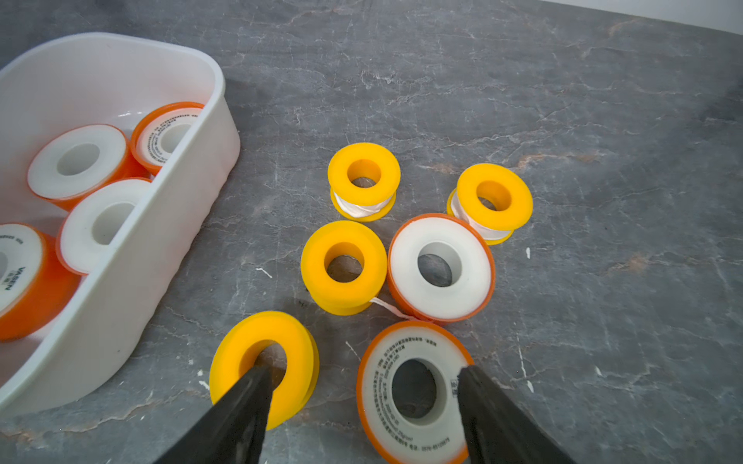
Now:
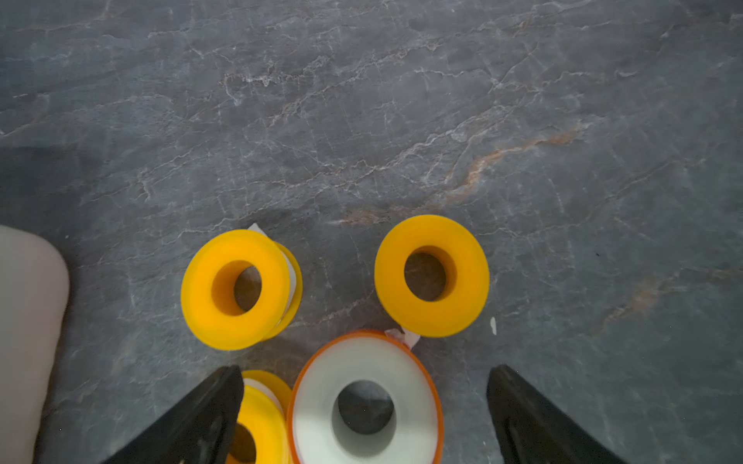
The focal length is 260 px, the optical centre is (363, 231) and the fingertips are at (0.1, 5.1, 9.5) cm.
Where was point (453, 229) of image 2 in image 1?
[511, 176]
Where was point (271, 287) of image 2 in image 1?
[387, 178]
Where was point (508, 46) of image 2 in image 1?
[552, 100]
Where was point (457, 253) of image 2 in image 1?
[513, 189]
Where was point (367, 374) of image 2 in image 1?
[444, 240]
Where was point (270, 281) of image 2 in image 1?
[387, 175]
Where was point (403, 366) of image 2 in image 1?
[469, 241]
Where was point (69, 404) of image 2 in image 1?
[218, 226]
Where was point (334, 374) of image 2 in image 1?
[422, 236]
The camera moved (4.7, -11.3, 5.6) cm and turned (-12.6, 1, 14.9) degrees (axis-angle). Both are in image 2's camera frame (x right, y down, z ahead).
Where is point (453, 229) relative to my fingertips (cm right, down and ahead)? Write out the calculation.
In image 1: (511, 176)
Lens distortion: small
With the camera's turn undone = (511, 176) rotated by (12.6, -1, -14.9) degrees = (490, 74)
Parallax in y = 74 − 229 = -155 px
Pixels from centre = 74 − 231 = -157 px
Depth = (focal length × move down − pixels from centre × move ahead) ÷ parallax = (260 × (-11.3) − (-157) × 5.6) ÷ (-155) = (-2938 − (-879.2)) ÷ (-155) = -2058.8 ÷ (-155) = 13.3 cm
Right of the camera = (x − centre x) × depth ÷ focal length = (453 − 363) × 13.3 ÷ 260 = 4.6 cm
Down from the camera = (y − centre y) × depth ÷ focal length = (229 − 231) × 13.3 ÷ 260 = -0.1 cm
From the fingertips = (right, down, depth) − fingertips = (4.6, -0.1, 13.3) − (0.1, 5.1, 9.5) = (4.5, -5.2, 3.8) cm
Is that point where the fingertips would close? no
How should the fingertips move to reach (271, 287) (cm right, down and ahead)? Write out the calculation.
In image 1: (387, 178)
Lens distortion: small
With the camera's turn undone = (387, 178) rotated by (12.6, -1, -14.9) degrees = (361, 111)
Parallax in y = 111 − 287 = -176 px
Pixels from centre = 111 − 231 = -120 px
Depth = (focal length × move down − pixels from centre × move ahead) ÷ parallax = (260 × (-11.3) − (-120) × 5.6) ÷ (-176) = (-2938 − (-672)) ÷ (-176) = -2266 ÷ (-176) = 12.9 cm
Right of the camera ≈ -4.6 cm
Down from the camera ≈ 2.6 cm
From the fingertips = (right, down, depth) − fingertips = (-4.6, 2.6, 12.9) − (0.1, 5.1, 9.5) = (-4.7, -2.5, 3.4) cm
Is that point where the fingertips would close? no
